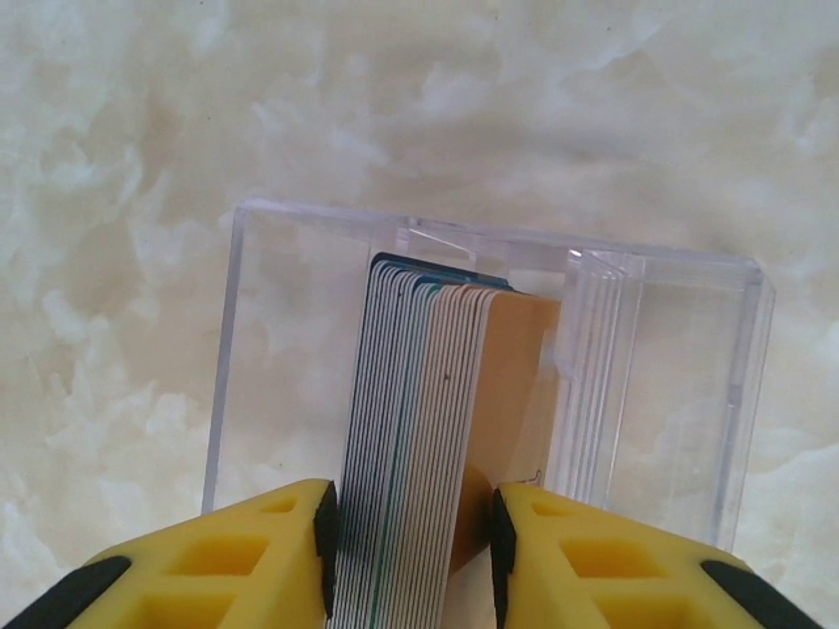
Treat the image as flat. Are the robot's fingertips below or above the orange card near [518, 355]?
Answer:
Below
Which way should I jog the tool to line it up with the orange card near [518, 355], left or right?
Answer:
Right
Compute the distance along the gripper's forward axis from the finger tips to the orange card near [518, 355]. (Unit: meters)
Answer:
Approx. 0.014 m
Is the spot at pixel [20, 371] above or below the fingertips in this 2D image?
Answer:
Above
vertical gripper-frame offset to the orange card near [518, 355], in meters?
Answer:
0.024 m up
